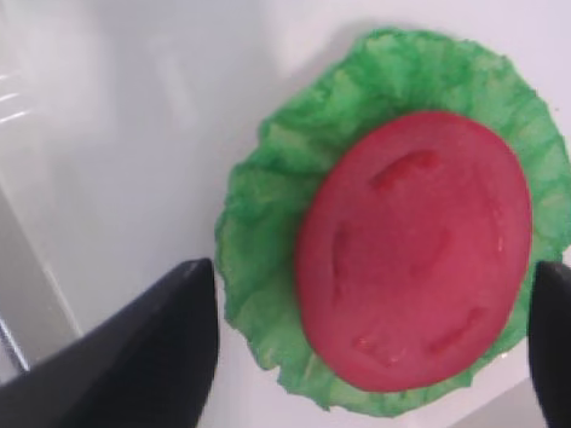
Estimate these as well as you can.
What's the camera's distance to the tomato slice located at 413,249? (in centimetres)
16.5 centimetres

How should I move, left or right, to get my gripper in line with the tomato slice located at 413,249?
Right

